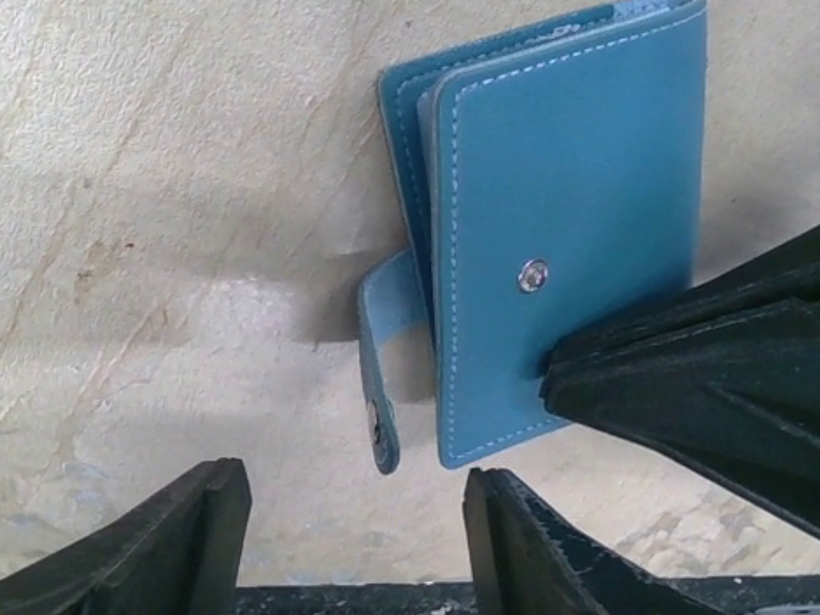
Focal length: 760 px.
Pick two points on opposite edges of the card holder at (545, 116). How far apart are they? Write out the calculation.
Actual size ≈ 10.0 cm
Opposite edges: (518, 442), (540, 24)
Apparent size = √((540 - 518)² + (442 - 24)²) = 419 px
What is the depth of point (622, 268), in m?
0.18
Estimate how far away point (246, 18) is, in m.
0.15
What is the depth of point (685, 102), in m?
0.17
